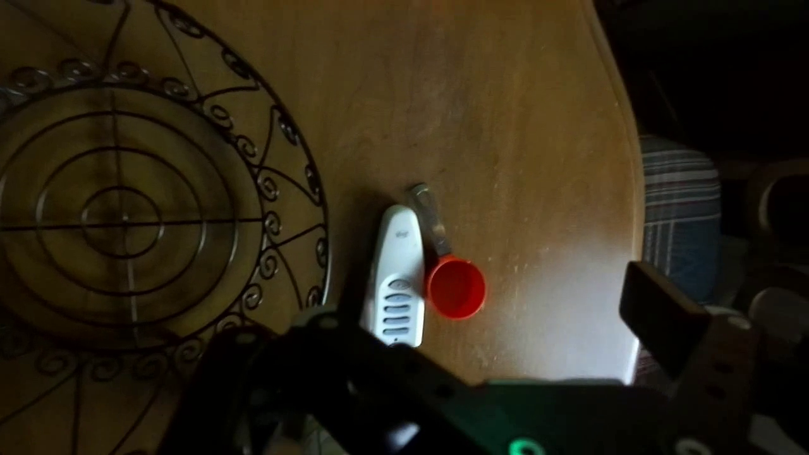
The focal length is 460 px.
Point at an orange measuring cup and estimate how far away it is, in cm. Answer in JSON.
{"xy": [456, 282], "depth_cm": 40.6}
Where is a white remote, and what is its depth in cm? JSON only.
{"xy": [394, 301], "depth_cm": 40.6}
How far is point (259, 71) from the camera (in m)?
0.369
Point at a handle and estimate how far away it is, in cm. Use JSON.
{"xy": [422, 200], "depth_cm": 41.4}
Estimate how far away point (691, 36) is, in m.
0.974
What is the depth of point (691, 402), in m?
0.082
